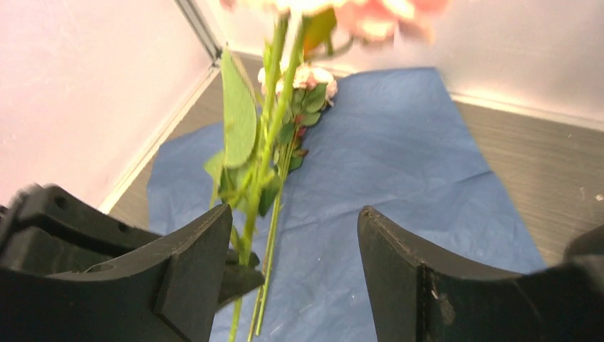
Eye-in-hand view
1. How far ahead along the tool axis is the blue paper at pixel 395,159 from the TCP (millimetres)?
246
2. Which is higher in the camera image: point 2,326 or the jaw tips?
the jaw tips
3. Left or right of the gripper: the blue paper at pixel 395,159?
right
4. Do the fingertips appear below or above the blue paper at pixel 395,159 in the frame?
below
